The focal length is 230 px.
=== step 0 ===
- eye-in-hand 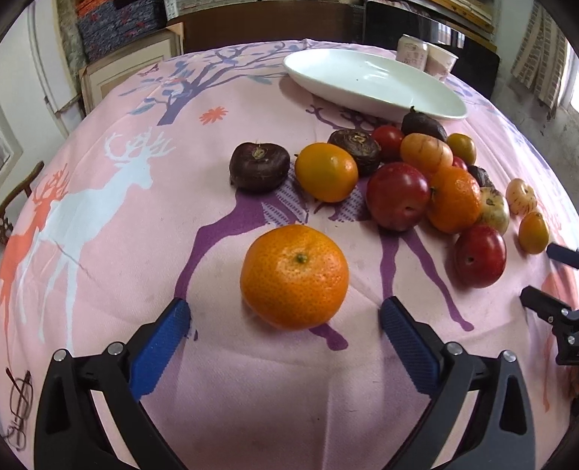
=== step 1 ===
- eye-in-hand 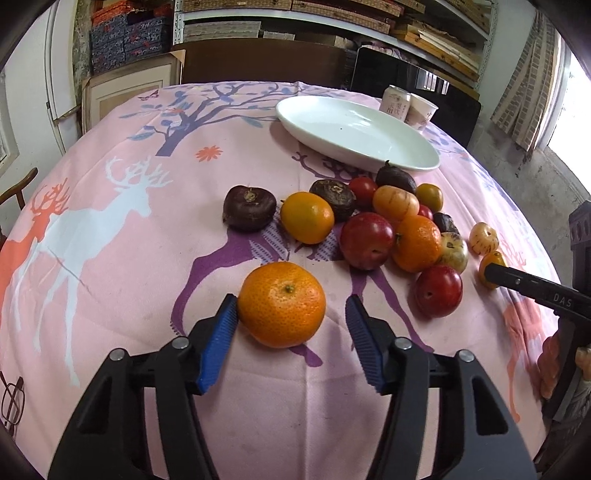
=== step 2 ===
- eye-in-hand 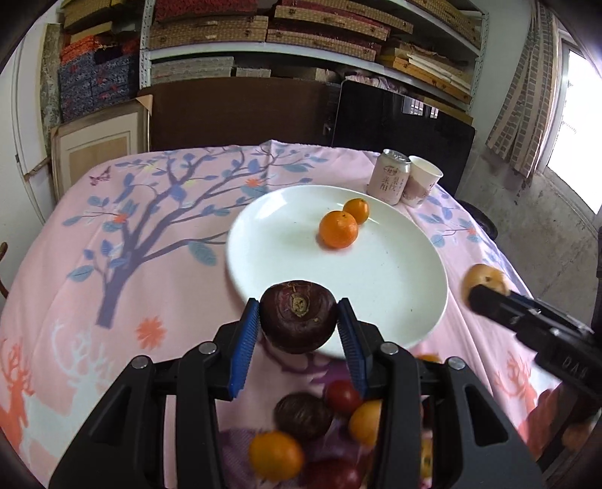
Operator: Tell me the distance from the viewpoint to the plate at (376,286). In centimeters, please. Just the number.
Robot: 25.3
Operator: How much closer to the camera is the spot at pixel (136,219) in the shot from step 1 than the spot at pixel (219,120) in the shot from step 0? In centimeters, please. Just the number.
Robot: 4.4
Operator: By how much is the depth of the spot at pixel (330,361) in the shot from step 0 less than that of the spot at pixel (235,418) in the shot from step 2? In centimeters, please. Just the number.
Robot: 4.2
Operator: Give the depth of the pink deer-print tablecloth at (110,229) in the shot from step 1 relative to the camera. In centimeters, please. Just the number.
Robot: 15.0
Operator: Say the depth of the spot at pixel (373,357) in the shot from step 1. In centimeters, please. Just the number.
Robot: 7.4
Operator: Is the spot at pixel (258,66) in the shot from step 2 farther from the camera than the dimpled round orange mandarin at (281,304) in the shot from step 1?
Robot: Yes
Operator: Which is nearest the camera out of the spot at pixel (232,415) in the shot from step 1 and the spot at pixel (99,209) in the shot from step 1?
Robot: spot at pixel (232,415) in the shot from step 1
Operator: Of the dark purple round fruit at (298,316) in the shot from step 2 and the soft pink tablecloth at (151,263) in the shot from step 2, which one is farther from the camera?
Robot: soft pink tablecloth
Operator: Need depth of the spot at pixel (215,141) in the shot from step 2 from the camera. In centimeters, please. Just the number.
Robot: 95.1
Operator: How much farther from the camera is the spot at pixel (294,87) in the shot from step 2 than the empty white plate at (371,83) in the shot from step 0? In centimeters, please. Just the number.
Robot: 60.7
